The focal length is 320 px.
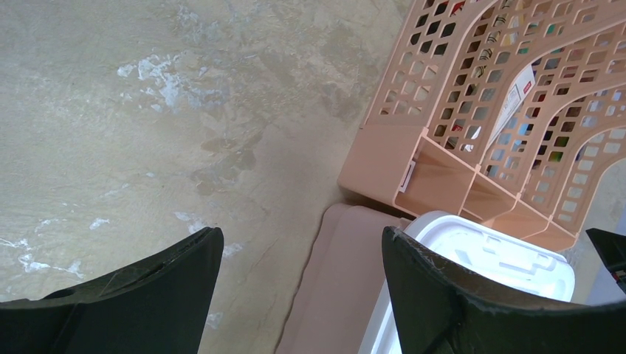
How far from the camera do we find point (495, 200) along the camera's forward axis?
0.35 m

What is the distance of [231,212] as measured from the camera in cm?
28.5

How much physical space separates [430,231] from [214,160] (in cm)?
18.2

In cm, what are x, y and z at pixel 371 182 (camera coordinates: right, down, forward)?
(4.9, 0.2, 28.8)

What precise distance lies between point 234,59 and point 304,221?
0.539 feet

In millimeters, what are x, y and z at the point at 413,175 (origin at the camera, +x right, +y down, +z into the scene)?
(107, -5, 357)

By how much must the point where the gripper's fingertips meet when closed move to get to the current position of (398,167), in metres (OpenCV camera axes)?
(0.075, -0.036, 0.117)

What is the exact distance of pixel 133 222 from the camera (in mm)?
251

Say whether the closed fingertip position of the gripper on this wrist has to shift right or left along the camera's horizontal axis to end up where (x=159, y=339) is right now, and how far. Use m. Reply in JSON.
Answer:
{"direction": "left", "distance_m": 0.037}

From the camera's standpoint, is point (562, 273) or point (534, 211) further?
point (534, 211)

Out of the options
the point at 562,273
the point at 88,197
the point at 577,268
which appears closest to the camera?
the point at 88,197

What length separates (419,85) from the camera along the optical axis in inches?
11.10

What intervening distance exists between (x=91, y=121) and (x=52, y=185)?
0.05 metres

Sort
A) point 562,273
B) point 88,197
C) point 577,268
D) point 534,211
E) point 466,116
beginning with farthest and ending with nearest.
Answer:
point 577,268, point 534,211, point 466,116, point 562,273, point 88,197

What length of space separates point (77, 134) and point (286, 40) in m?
0.18

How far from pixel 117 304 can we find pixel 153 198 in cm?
20.5

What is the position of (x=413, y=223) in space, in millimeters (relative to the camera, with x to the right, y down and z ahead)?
(60, 27, 198)

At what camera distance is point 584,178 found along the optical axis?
0.43 m

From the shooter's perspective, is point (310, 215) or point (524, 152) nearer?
point (310, 215)

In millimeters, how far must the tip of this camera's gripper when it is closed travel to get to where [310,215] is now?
176

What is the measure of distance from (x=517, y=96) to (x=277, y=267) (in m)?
0.33

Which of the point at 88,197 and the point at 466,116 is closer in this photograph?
the point at 88,197

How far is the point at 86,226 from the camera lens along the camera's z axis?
236 millimetres

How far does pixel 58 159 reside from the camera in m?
0.22

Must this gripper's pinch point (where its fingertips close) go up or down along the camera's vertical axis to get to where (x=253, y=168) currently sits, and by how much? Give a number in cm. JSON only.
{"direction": "up", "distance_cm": 3.5}

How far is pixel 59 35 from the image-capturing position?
0.21m

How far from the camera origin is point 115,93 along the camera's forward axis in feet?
0.76
